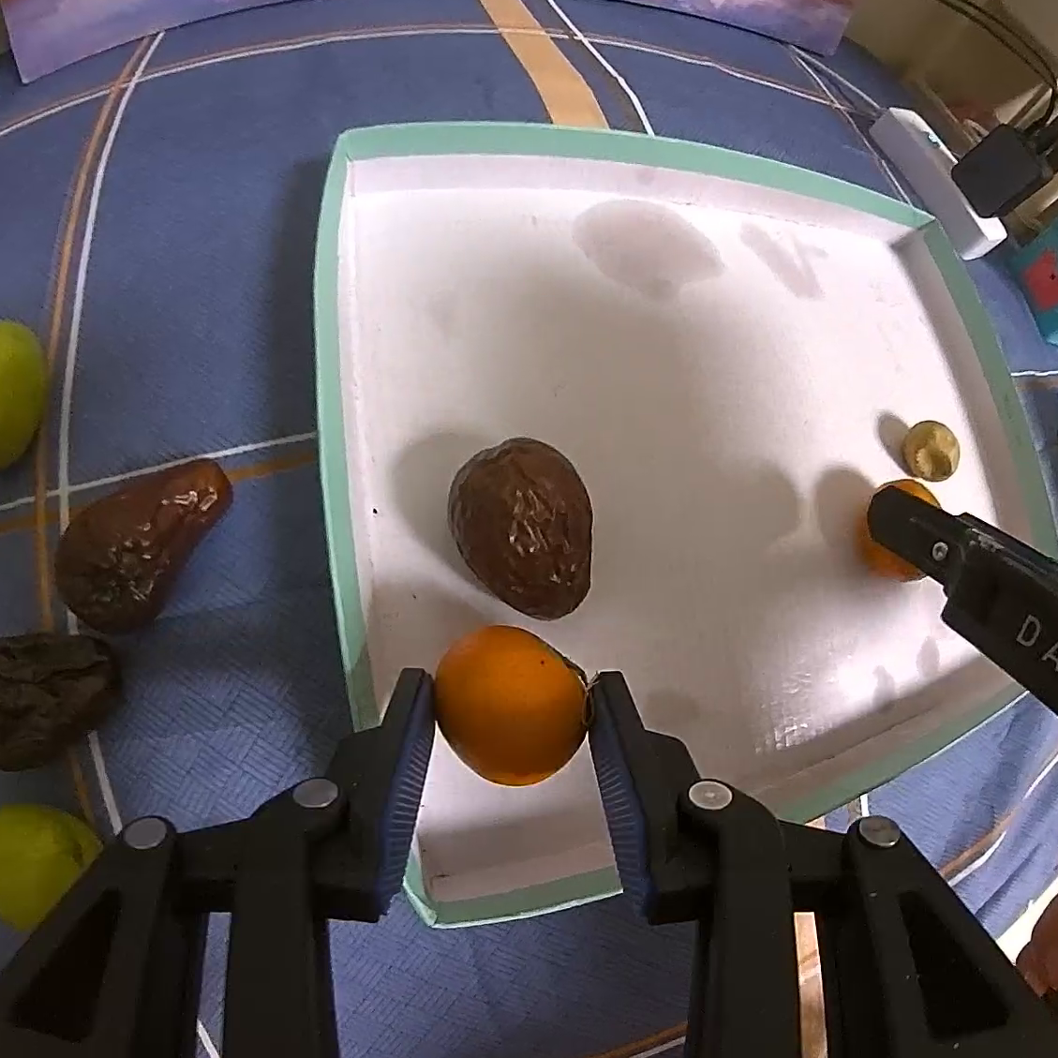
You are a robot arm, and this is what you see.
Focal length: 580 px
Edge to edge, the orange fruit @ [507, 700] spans 1.3in.
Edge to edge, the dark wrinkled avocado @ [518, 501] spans 1.3in.
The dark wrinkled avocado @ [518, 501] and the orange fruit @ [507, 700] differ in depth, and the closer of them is the orange fruit.
